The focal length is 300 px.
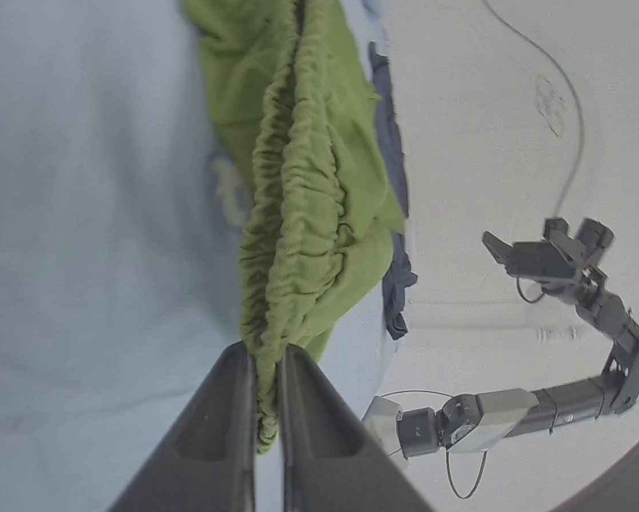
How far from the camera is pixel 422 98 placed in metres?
0.941

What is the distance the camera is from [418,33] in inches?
36.76

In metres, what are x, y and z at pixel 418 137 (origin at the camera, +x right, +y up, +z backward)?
(0.352, 0.389, -0.950)

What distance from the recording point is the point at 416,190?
95.5cm

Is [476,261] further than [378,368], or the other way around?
[476,261]

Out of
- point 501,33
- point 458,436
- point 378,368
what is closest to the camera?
point 458,436

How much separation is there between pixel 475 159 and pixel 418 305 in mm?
494

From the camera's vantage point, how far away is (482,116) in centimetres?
86.6

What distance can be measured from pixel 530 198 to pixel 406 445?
2.522 ft

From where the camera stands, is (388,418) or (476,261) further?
(476,261)

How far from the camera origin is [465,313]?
0.891 metres

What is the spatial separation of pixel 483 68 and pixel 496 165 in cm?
35.7

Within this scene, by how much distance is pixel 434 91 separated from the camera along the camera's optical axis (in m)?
0.924

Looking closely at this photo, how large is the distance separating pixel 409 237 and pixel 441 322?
0.286 m

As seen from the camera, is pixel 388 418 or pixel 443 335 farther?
pixel 443 335

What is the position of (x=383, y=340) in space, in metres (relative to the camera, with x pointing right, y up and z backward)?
(0.127, -0.166, -0.586)

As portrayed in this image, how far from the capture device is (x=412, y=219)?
0.966m

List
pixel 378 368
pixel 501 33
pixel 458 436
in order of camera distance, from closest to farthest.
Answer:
pixel 458 436, pixel 378 368, pixel 501 33

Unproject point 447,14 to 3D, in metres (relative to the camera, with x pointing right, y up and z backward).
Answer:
(0.553, 0.899, -0.886)

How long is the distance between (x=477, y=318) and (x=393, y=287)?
48.4 centimetres

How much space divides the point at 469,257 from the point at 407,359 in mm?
369

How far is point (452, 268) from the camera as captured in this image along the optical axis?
2.986 ft

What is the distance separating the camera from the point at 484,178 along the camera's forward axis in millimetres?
872
